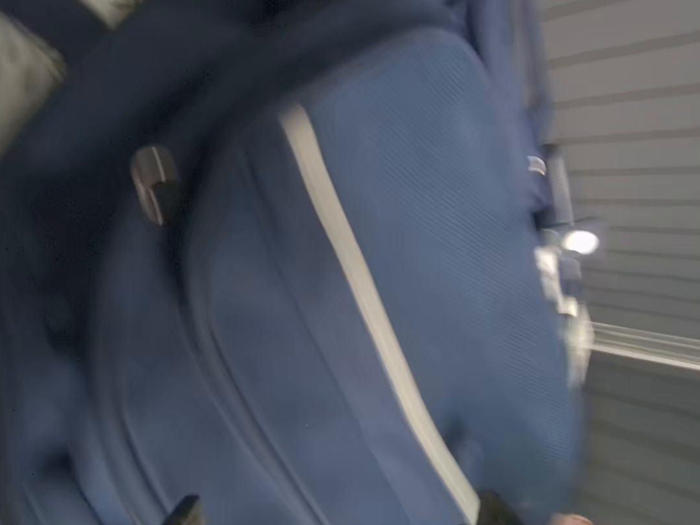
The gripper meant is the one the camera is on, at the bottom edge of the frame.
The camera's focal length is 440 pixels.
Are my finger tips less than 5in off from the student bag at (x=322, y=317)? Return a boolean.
True
